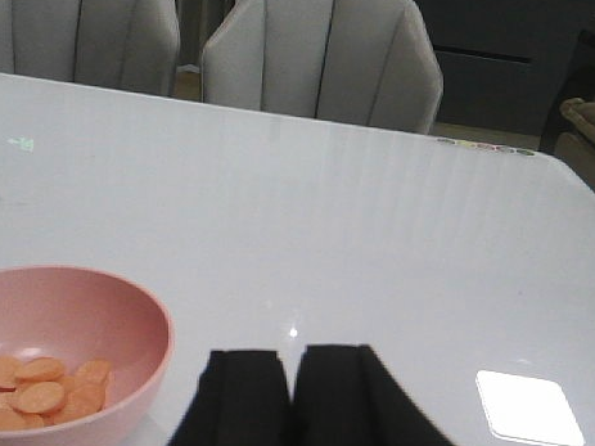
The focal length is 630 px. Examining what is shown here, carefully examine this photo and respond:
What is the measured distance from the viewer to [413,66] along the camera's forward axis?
4.081 ft

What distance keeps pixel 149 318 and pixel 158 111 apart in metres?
0.547

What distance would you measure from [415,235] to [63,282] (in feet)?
1.157

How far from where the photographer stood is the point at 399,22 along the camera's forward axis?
128.1cm

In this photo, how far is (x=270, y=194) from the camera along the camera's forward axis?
25.83 inches

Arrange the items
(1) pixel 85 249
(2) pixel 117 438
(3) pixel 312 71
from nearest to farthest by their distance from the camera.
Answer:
(2) pixel 117 438 < (1) pixel 85 249 < (3) pixel 312 71

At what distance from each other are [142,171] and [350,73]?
75.5cm

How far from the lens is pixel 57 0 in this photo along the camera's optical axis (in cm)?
134.0

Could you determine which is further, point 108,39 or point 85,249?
point 108,39

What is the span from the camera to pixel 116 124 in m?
0.784

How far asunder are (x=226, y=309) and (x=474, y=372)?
0.585ft

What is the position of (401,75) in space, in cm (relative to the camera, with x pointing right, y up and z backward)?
(20.6, 29.2, -126.3)

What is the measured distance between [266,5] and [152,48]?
9.76 inches

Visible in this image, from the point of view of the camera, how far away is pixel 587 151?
5.071ft

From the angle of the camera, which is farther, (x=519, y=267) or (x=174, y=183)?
(x=174, y=183)

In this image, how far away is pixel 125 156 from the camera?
0.693 meters

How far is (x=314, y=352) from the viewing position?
0.116 meters

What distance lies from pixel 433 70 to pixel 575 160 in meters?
0.576

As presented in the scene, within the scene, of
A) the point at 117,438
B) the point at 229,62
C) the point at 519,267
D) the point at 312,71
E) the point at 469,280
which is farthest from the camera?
the point at 312,71

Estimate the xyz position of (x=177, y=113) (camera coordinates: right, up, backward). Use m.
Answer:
(-0.162, 0.148, -0.853)

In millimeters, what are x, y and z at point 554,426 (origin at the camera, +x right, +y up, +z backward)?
(159, -126, -401)

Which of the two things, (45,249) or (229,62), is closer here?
(45,249)

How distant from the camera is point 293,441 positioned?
3.85 inches
